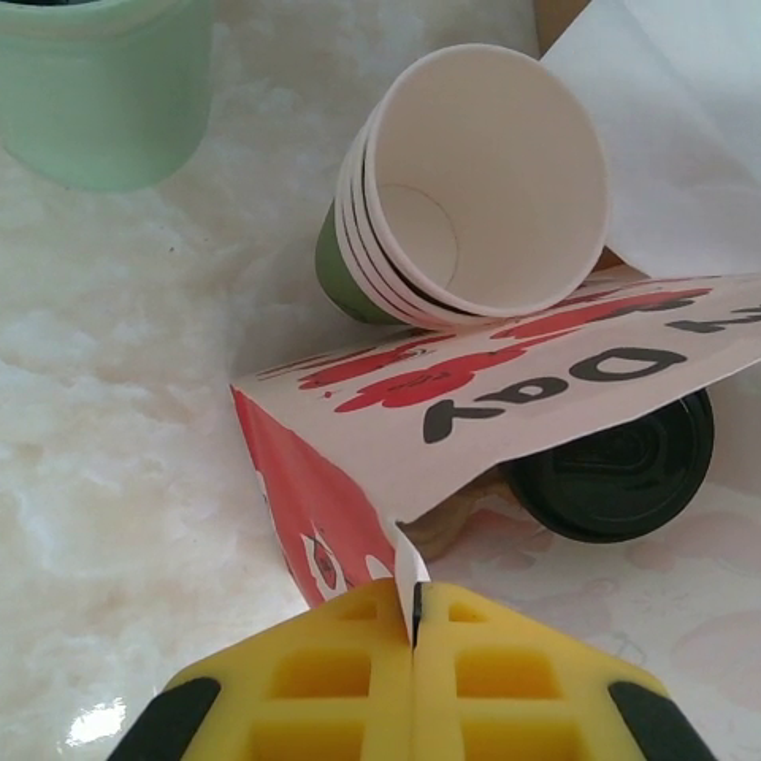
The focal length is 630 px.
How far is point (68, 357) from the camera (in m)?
0.300
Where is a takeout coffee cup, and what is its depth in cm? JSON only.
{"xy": [471, 205], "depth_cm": 28.5}
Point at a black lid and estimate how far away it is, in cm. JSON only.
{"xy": [612, 484], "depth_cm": 25.0}
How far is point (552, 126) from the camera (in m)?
0.219
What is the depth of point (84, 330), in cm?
30.2
